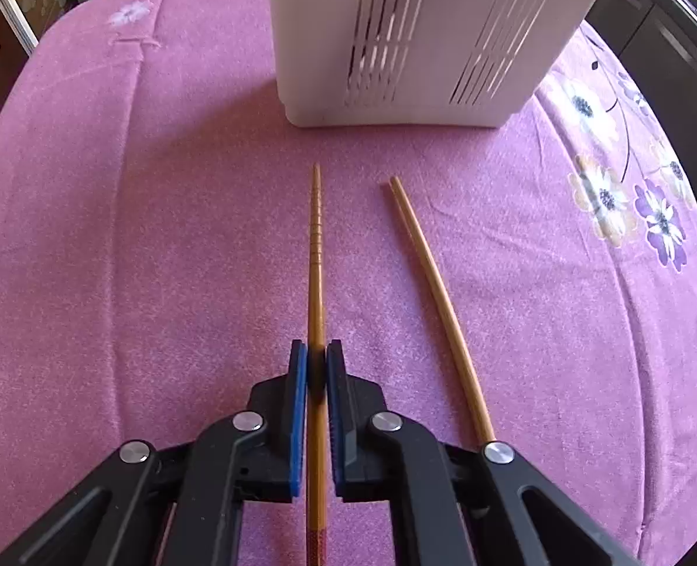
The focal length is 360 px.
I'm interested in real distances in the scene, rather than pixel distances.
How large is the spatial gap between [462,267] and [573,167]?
4.53 inches

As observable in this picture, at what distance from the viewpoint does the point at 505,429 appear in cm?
14.0

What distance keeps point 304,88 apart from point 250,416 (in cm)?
13.2

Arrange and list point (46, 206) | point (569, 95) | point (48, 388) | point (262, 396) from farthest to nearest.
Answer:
1. point (569, 95)
2. point (46, 206)
3. point (48, 388)
4. point (262, 396)

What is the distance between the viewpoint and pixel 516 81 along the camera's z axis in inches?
5.67

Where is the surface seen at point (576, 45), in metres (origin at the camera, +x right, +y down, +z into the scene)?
(0.230, -0.223, 0.241)

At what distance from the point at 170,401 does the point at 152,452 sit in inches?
2.80

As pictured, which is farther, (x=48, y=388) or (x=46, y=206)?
(x=46, y=206)

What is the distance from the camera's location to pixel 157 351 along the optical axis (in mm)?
133

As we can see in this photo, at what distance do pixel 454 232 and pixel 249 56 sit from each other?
161 mm

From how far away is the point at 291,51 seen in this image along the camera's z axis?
119 millimetres

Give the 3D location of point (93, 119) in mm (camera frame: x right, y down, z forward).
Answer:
(-153, -99, 162)

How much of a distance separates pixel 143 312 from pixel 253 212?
6.6 cm

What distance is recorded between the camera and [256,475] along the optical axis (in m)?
0.07

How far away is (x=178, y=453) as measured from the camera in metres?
0.07

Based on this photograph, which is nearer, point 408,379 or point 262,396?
point 262,396

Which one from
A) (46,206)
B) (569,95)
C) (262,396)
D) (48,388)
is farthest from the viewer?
(569,95)

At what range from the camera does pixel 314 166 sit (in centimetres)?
16.3

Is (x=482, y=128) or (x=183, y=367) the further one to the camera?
(x=482, y=128)

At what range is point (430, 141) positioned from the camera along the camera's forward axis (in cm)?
17.7

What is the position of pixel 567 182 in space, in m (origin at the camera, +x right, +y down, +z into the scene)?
(0.134, -0.058, 0.183)

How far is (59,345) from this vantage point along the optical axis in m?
0.13

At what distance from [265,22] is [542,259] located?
22.9cm
